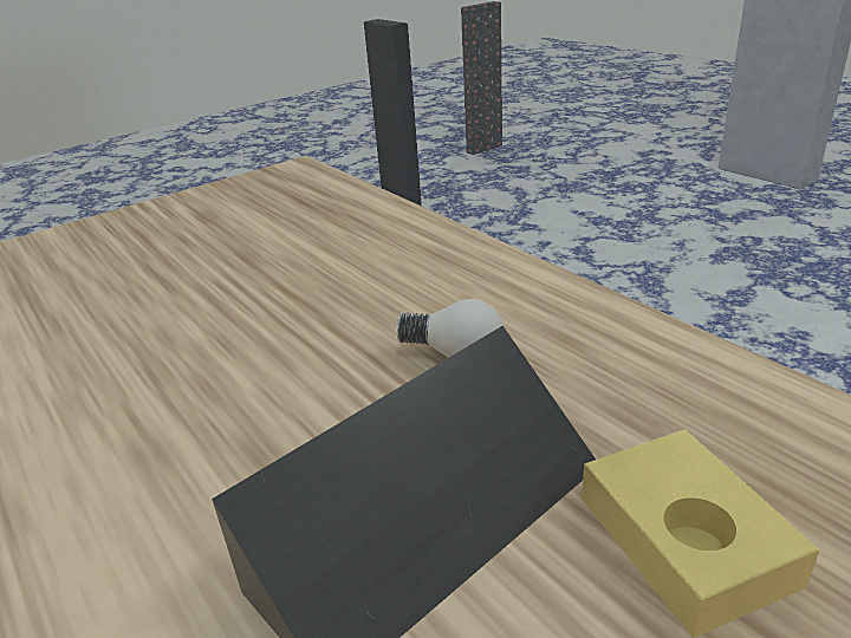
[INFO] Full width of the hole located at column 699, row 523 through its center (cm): 2.4 centimeters
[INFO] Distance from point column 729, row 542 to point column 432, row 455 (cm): 11.1 centimeters
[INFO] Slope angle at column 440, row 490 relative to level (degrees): 41°
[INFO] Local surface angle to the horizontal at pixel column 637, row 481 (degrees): 0°
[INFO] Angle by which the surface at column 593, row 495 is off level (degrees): 90°
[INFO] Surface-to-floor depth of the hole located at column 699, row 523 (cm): 1.5 centimeters
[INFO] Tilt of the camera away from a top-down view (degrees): 59°
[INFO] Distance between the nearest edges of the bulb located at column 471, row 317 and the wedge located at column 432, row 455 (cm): 2.7 centimeters
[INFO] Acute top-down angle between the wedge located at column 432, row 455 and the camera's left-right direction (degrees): 43°
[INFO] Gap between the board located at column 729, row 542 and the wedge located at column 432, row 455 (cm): 0.6 centimeters
